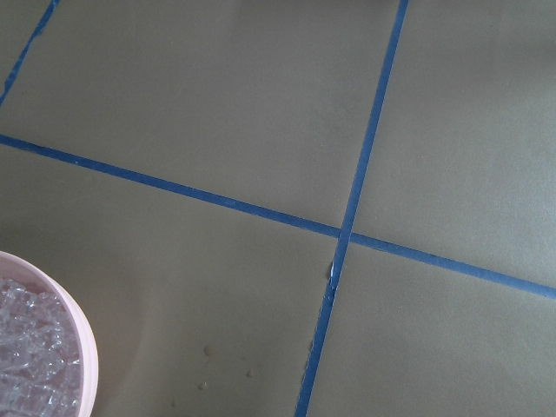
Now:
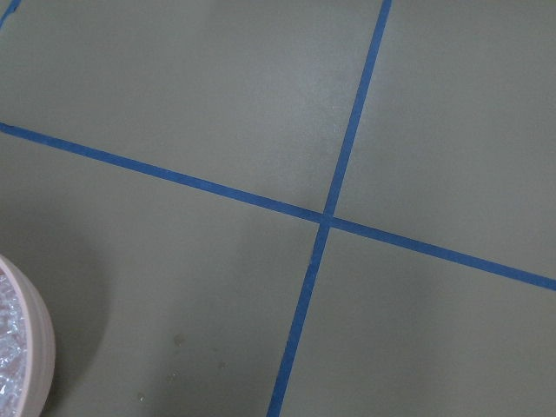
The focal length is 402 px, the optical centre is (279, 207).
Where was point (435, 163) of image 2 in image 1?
[446, 180]
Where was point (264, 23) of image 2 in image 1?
[281, 45]
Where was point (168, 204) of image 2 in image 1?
[195, 221]
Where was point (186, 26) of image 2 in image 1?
[207, 49]
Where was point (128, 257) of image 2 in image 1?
[158, 272]
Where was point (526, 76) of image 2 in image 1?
[530, 96]
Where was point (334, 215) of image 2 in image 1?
[352, 230]
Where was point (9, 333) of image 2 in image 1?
[53, 347]
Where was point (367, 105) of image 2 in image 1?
[381, 125]
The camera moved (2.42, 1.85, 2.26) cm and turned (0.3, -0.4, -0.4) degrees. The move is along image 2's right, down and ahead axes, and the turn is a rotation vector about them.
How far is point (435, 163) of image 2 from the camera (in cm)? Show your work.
In image 1: (446, 180)
Lens distortion: small
Without the rotation = (446, 180) rotated by (-0.3, 0.4, 0.4) degrees = (449, 183)
Shift in y = 183 - 163 = 20 px
Pixels from centre = 183 - 207 = -24 px
Depth = (focal length * move down - pixels from centre * move ahead) / shift = (402 * 1.85 - (-24) * 2.26) / 20 = (743.7 - (-54.24)) / 20 = 797.94 / 20 = 39.9 cm
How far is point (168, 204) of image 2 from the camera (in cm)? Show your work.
In image 1: (195, 221)
Lens distortion: small
Without the rotation = (195, 221) rotated by (-0.3, 0.4, 0.4) degrees = (198, 223)
Shift in x = 198 - 168 = 30 px
Pixels from centre = 198 - 279 = -81 px
Depth = (focal length * move right - pixels from centre * move ahead) / shift = (402 * 2.42 - (-81) * 2.26) / 30 = (972.84 - (-183.06)) / 30 = 1155.9 / 30 = 38.5 cm
